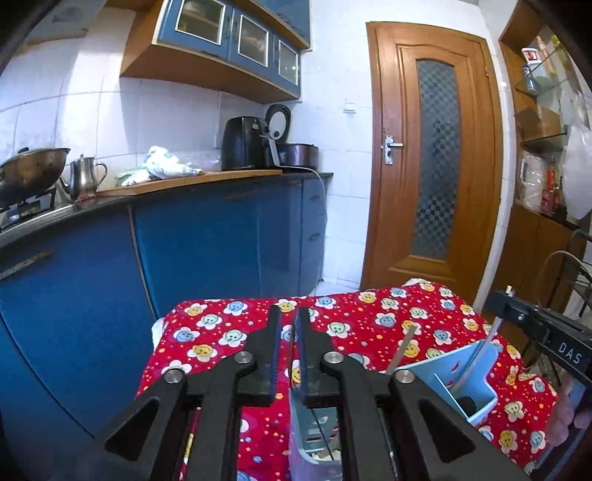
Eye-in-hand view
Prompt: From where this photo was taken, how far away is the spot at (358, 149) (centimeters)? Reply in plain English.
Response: The estimated depth of the spot at (358, 149) from the camera is 127.7 cm.

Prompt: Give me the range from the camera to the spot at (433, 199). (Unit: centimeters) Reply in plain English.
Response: The range from the camera to the spot at (433, 199) is 114.7 cm.

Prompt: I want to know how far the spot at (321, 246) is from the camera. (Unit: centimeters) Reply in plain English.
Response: Measured from the camera, the spot at (321, 246) is 153.2 cm away.

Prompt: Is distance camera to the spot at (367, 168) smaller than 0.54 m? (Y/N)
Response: N

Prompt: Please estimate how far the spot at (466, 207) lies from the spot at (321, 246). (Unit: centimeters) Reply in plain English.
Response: The vector from the spot at (466, 207) to the spot at (321, 246) has a length of 100.3 cm.

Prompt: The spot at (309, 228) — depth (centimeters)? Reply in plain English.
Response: The spot at (309, 228) sits 129.3 cm from the camera.

